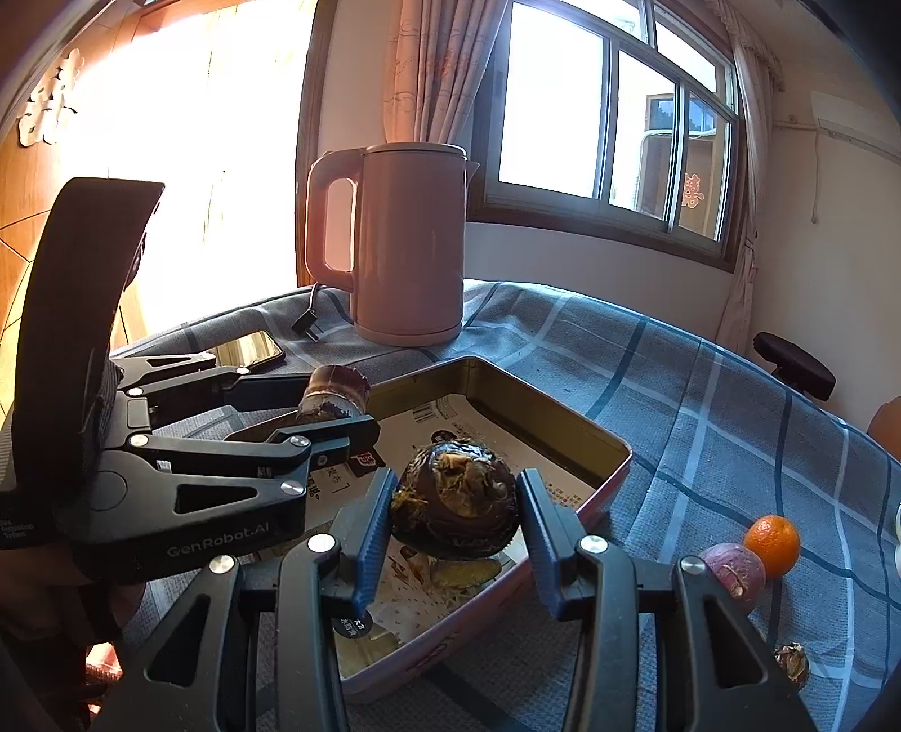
> Is the dark brown round fruit at x=455, y=494 too wide for the jaws at an opening of 90 millimeters? (yes/no)
No.
> To get the tray at x=580, y=446 over to the dark brown round fruit at x=455, y=494, would it have to move closer to the camera or farther from the camera?
Closer.
